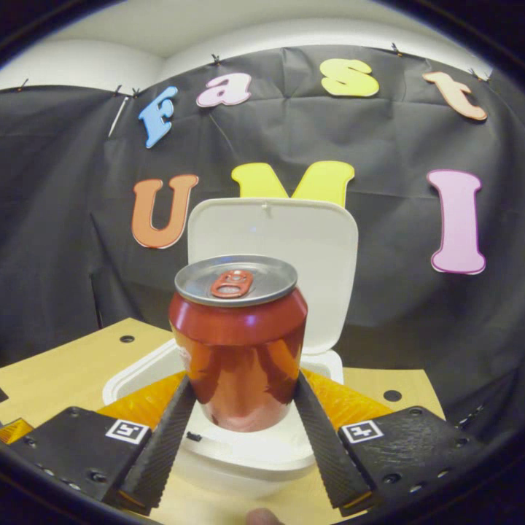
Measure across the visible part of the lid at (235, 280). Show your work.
True size ~ 5.1 cm
Opposite edges: (174, 280), (296, 280)
Size in pixels = 296 - 174 = 122 px
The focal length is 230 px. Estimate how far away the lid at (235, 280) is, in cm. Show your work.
Depth = focal length * true size / size in pixels = 230 * 5.1 / 122 = 9.6 cm
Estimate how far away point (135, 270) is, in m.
0.870
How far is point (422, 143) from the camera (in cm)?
40.9
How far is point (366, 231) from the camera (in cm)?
53.2
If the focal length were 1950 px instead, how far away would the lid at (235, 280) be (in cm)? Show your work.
Depth = focal length * true size / size in pixels = 1950 * 5.1 / 122 = 81.5 cm
